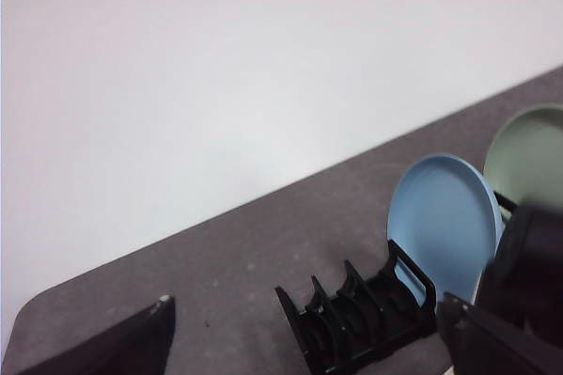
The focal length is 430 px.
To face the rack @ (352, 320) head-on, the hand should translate 2 inches to the right and 10 inches down.
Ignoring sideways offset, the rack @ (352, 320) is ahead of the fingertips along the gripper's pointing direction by 15 inches.
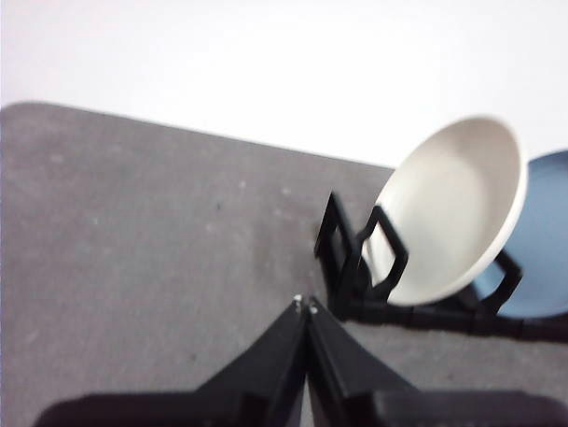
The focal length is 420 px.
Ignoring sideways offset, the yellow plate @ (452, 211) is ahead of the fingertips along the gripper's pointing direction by 11 inches.
